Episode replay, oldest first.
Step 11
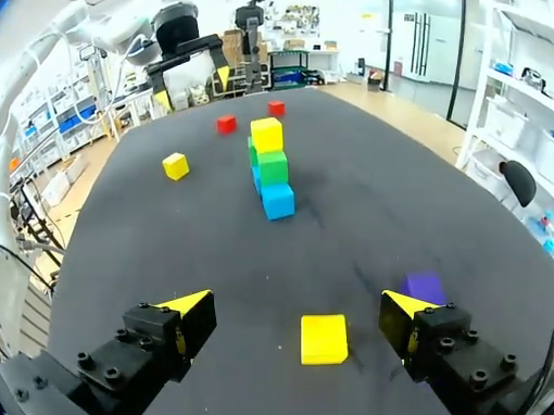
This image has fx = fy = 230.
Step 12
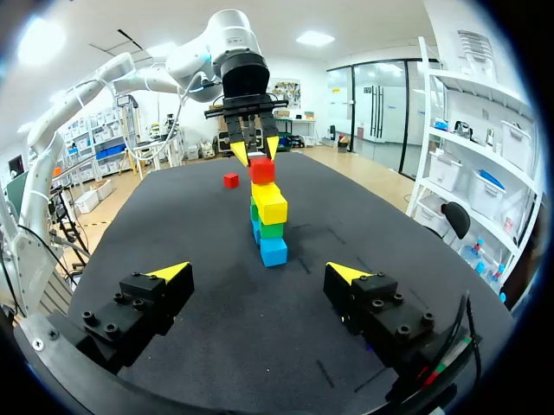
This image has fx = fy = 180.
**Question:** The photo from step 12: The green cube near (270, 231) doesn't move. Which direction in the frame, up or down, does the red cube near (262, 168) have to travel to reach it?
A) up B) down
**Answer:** B

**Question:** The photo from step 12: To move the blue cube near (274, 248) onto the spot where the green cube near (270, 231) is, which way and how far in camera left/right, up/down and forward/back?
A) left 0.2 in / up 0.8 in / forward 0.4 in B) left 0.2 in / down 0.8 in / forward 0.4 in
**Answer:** A

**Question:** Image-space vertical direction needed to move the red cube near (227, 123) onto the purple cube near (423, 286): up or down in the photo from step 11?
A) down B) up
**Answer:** A

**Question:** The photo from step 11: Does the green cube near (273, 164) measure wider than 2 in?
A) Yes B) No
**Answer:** B

